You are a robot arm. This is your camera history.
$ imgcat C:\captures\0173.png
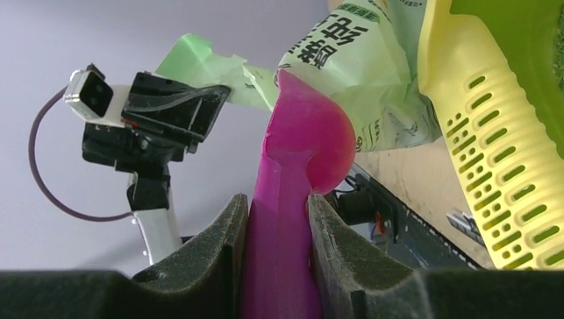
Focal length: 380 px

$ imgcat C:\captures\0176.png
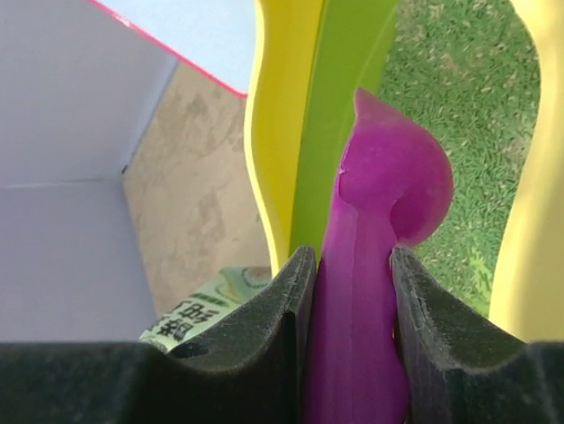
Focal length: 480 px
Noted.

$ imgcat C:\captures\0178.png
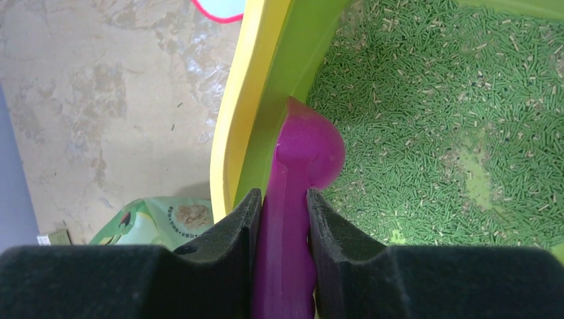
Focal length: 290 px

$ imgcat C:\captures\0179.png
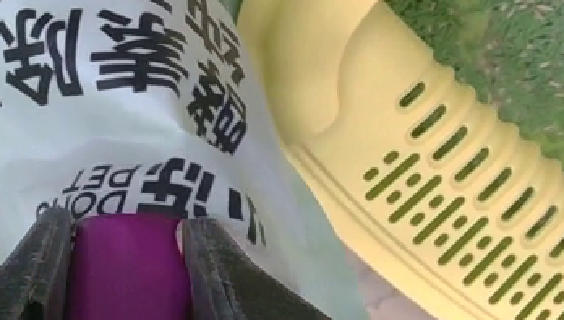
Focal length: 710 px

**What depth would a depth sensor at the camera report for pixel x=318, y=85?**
The camera is 257 mm from pixel x=318, y=85.

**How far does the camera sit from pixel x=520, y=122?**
That's 367 mm.

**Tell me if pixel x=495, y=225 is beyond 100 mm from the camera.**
yes

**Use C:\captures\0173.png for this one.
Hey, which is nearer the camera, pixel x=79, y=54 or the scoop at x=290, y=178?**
That would be the scoop at x=290, y=178.

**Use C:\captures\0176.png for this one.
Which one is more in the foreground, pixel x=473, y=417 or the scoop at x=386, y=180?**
Pixel x=473, y=417 is closer to the camera.

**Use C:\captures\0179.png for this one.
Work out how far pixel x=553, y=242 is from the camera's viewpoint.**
Close to 296 mm.

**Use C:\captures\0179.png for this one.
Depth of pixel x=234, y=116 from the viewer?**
175 mm or so.

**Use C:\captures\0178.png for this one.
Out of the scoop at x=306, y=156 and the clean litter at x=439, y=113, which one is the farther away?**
My answer is the clean litter.

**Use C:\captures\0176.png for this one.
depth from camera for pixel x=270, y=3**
It's roughly 324 mm from the lens.

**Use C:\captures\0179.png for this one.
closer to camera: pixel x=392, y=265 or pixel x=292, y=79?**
Pixel x=292, y=79.

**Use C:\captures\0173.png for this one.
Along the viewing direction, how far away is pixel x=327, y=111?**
188 mm or so.

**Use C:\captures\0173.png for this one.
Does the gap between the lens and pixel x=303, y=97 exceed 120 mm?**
yes

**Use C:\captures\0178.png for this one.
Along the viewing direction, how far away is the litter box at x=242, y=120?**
That's 185 mm.

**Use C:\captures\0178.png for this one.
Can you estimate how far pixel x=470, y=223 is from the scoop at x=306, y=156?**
Somewhere around 178 mm.

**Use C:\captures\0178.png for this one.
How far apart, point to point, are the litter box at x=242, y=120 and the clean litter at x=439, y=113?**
The distance is about 167 mm.

